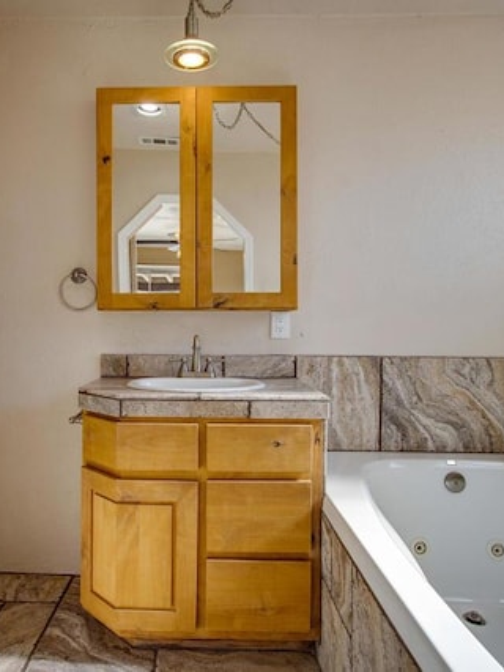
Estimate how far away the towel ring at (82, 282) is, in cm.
216.0
